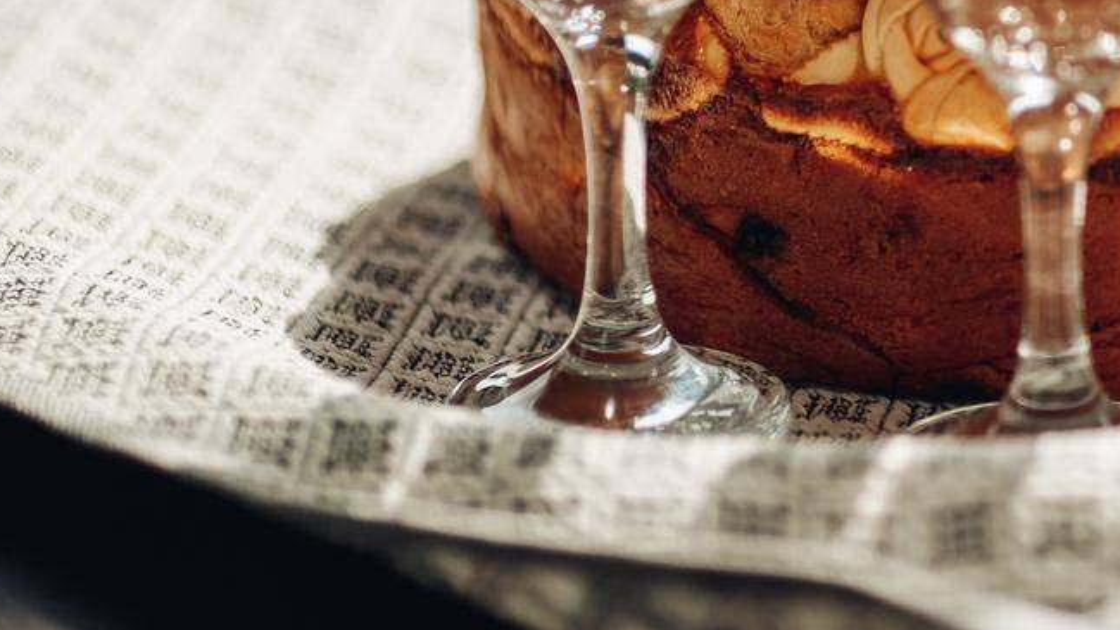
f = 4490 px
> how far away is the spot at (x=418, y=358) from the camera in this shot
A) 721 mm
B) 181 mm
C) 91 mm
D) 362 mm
A
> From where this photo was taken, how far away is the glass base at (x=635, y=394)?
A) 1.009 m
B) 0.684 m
B
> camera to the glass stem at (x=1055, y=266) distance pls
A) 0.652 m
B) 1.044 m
A
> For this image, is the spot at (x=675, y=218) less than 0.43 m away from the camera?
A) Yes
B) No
B
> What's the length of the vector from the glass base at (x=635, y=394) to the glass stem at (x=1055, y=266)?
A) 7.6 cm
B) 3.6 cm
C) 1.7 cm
A
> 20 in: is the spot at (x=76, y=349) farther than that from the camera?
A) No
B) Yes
B
